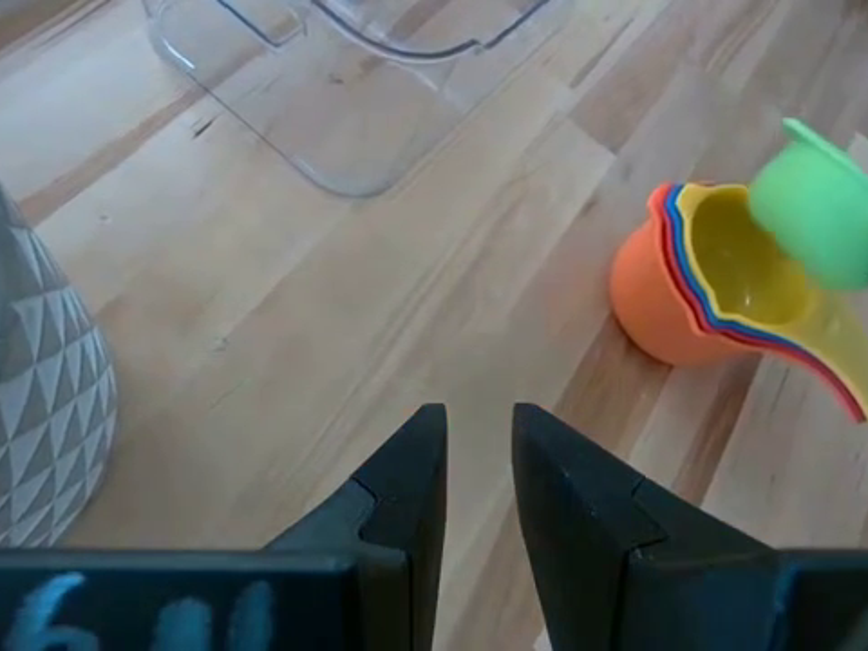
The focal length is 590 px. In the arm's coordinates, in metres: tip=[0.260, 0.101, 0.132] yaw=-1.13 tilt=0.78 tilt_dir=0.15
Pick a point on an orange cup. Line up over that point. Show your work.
Orange cup: pixel (651, 310)
Going straight down, the gripper lands at: (362, 509)
Offset right in the image ≈ 0.129 m
Offset up in the image ≈ 0.091 m
Image right, in the arm's axes = (cos(yaw), sin(yaw)) = (cos(-1.13), sin(-1.13)) = (0.427, -0.904)
Image up, in the arm's axes = (-sin(yaw), cos(yaw)) = (0.904, 0.427)
Move = offset right × image right + offset up × image up = 0.129 × (0.427, -0.904) + 0.091 × (0.904, 0.427) = (0.137, -0.078) m
New position = tip + move = (0.260, 0.101) + (0.137, -0.078) = (0.397, 0.023) m
Length of the move = √(0.137² + (-0.078)²) = 0.158 m
Lined up before the move (within 0.02 m)? 0.158 ≥ 0.02, so no
